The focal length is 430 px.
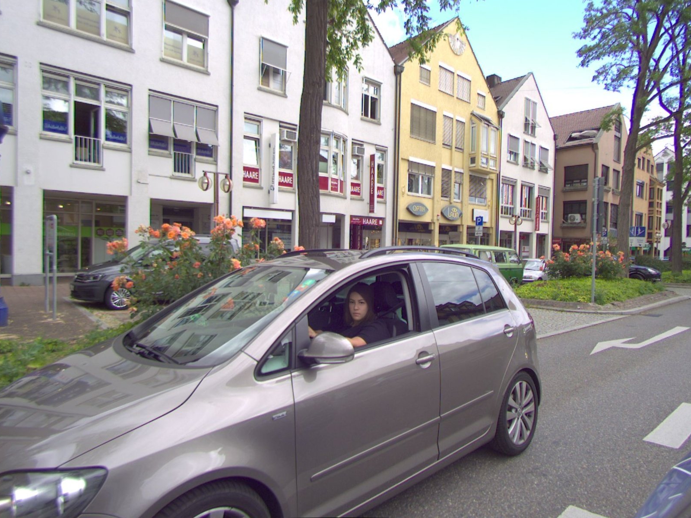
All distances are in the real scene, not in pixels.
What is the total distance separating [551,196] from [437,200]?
1704 centimetres

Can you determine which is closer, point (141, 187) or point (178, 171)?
point (141, 187)

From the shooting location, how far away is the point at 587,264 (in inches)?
619

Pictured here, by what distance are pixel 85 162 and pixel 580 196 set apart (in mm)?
40598

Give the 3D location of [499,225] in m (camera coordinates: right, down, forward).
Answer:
(11.61, -2.45, 32.42)

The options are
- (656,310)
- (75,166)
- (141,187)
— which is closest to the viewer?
(656,310)

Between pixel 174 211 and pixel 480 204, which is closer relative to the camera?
pixel 174 211

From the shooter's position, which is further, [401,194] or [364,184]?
[401,194]

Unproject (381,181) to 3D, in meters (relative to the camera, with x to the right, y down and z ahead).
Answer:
(2.04, -4.22, 24.23)

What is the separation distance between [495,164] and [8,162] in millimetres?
27471

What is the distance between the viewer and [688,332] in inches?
348

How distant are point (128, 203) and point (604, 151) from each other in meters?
40.6

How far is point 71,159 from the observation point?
14196 mm

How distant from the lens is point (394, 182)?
80.4 feet

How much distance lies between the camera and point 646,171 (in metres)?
48.3

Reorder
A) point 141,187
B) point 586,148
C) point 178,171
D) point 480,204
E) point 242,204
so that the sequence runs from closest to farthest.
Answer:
point 141,187 → point 178,171 → point 242,204 → point 480,204 → point 586,148

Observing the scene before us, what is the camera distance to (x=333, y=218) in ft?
85.8

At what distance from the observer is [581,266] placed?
15775mm

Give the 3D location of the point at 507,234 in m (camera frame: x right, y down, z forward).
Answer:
(13.34, -1.99, 35.48)

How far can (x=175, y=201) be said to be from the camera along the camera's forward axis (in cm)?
1774

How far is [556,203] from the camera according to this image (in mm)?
38762

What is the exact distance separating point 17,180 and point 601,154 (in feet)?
141

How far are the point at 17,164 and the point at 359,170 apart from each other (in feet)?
48.8
